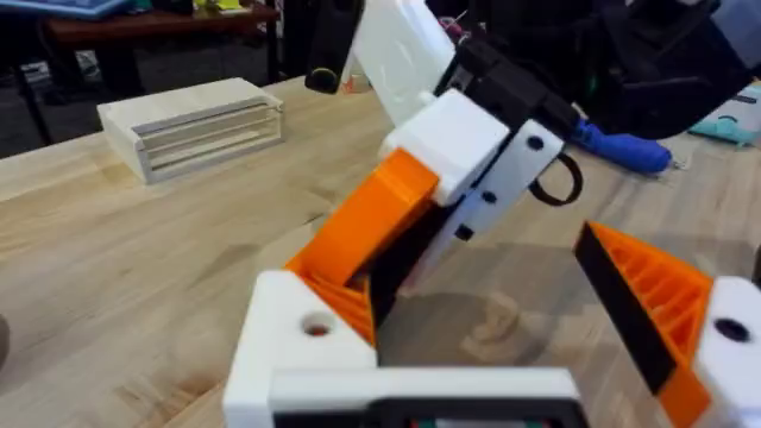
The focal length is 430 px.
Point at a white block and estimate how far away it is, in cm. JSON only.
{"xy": [192, 119], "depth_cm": 50.6}
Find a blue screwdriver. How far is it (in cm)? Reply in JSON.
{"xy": [618, 148], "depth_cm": 60.1}
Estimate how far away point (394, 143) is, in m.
0.161
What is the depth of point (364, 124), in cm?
64.4
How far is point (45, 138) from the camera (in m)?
1.297
